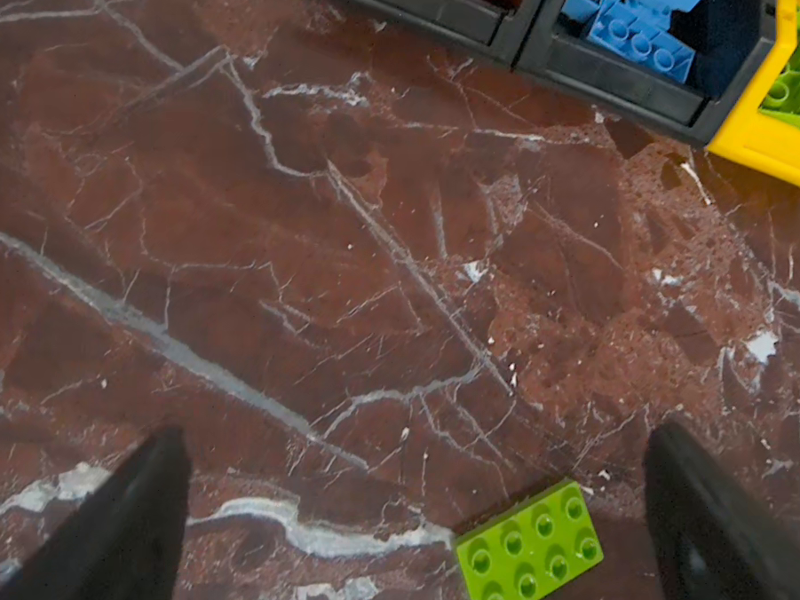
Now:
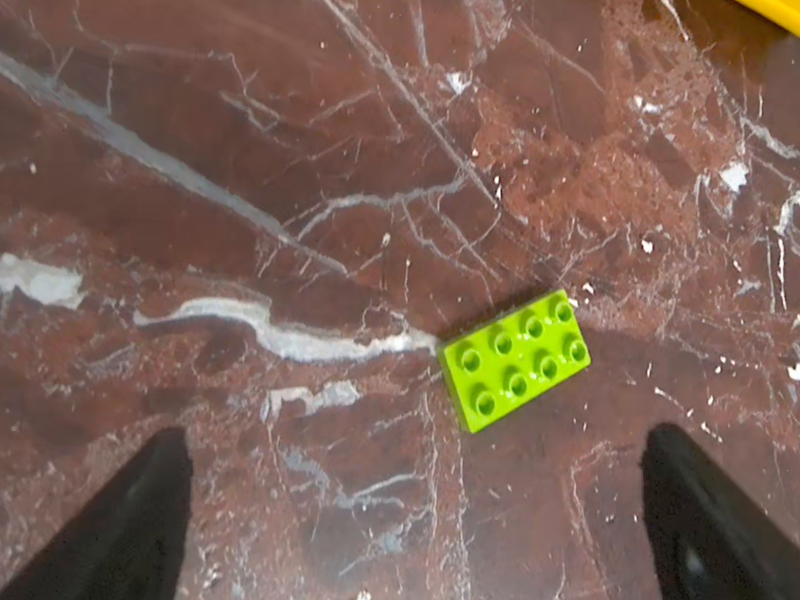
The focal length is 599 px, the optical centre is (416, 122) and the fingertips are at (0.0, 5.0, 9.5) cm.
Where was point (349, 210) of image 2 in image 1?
[371, 406]
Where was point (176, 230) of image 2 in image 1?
[218, 433]
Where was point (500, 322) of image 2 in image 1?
[513, 517]
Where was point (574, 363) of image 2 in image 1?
[586, 561]
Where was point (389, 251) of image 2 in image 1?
[408, 445]
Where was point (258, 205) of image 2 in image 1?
[290, 406]
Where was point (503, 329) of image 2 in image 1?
[515, 525]
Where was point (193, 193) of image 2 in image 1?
[233, 398]
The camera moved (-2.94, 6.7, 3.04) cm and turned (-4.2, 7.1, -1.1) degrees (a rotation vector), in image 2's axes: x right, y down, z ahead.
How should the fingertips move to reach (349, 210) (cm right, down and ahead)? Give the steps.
Same point in image 1: (371, 406)
Lens distortion: small, but non-square pixels can throw off triangulation
Depth ≈ 24.8 cm
Right of the camera ≈ -2.8 cm
Down from the camera ≈ 3.4 cm
Offset = (right, down, depth) - fingertips = (-2.8, 3.4, 24.8) - (0.0, 5.0, 9.5) = (-2.8, -1.6, 15.3) cm
Is that point where the fingertips would close? no
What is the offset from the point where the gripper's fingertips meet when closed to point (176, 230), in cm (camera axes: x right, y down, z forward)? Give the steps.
Same point in image 1: (218, 433)
Lens distortion: small, but non-square pixels can throw off triangulation
Depth ≈ 22.1 cm
Right of the camera ≈ -8.9 cm
Down from the camera ≈ 3.7 cm
Offset = (right, down, depth) - fingertips = (-8.9, 3.7, 22.1) - (0.0, 5.0, 9.5) = (-8.9, -1.3, 12.6) cm
Is that point where the fingertips would close? no
